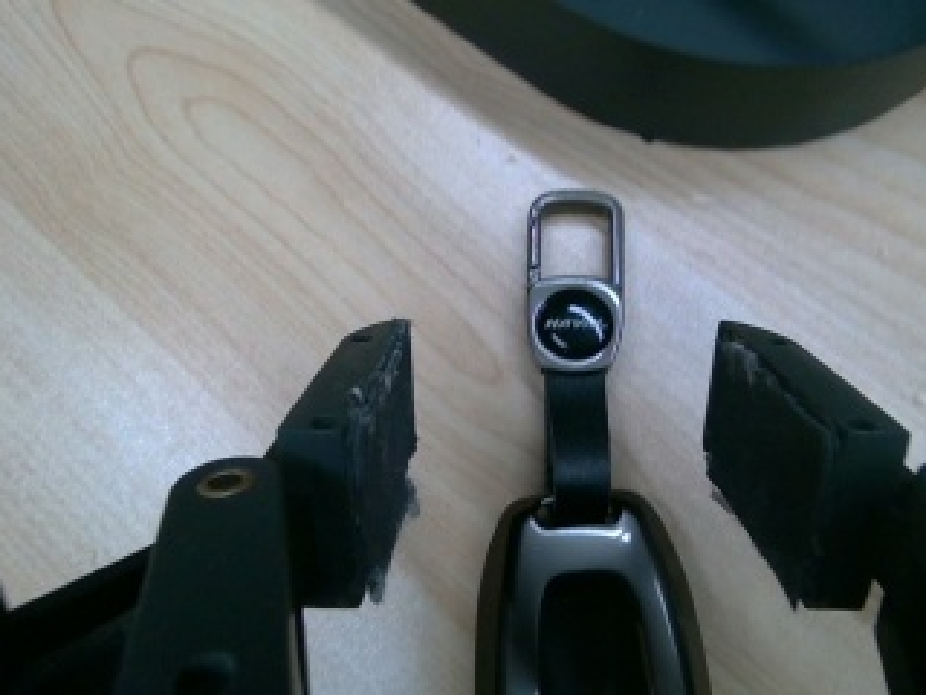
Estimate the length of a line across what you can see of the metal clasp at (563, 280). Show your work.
Real span ≈ 2.0 cm
Edges: (528, 280), (620, 280)
Span in the image = 620 - 528 = 92 px
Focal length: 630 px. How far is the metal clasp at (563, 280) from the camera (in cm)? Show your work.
Distance = focal length · real span / span in the image = 630 · 2.0 / 92 = 13.7 cm
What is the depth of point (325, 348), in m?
0.139
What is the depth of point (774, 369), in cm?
8.3
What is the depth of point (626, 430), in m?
0.134
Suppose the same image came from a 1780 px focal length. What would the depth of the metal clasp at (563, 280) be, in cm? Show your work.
Distance = focal length · real span / span in the image = 1780 · 2.0 / 92 = 38.7 cm
